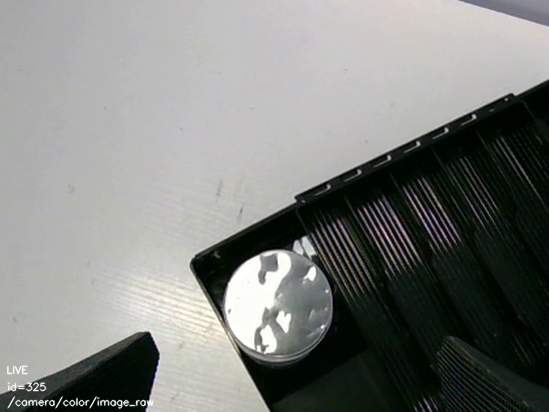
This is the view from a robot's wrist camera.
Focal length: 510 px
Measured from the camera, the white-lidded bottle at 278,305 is 266 millimeters away.
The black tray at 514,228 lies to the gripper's right.
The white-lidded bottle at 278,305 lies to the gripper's left.
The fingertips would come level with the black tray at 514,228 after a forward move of 235 millimeters.
